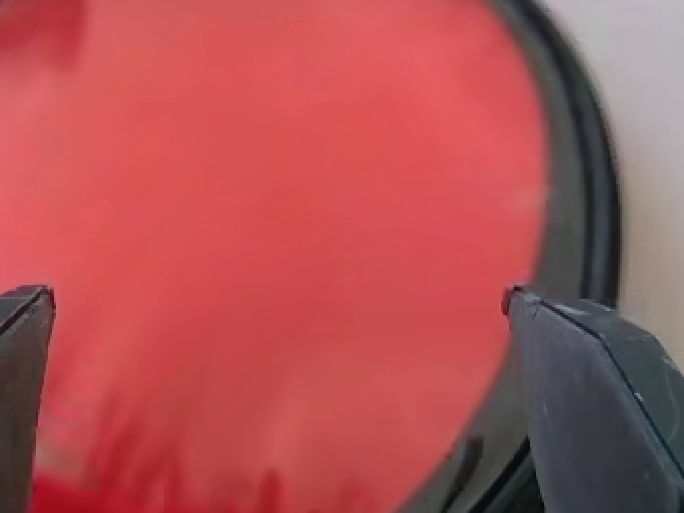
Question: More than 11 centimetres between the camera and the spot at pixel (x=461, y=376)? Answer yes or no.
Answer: yes

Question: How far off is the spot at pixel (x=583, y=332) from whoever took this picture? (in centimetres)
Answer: around 10.8 centimetres

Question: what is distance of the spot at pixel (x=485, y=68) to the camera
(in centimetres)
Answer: around 21.1 centimetres

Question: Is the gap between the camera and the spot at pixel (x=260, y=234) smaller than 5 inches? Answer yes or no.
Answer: no

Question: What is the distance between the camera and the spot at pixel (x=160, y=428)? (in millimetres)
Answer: around 169 millimetres

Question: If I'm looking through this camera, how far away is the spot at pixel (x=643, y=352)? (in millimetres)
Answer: around 103 millimetres

